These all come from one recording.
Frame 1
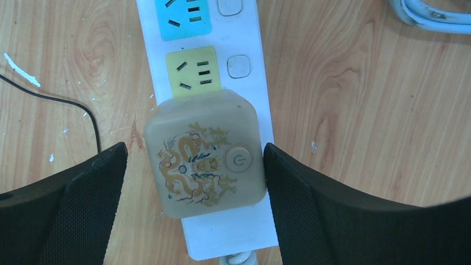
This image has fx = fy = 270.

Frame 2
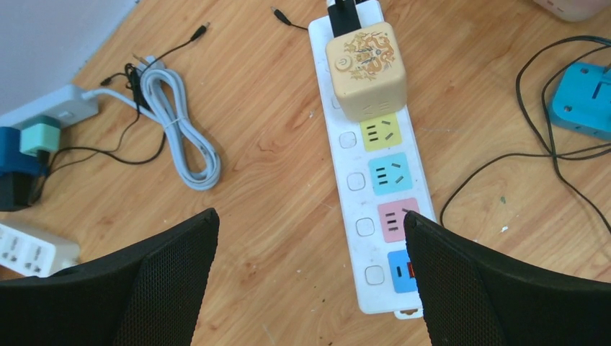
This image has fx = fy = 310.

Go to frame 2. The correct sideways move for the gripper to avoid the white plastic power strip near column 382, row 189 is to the left.
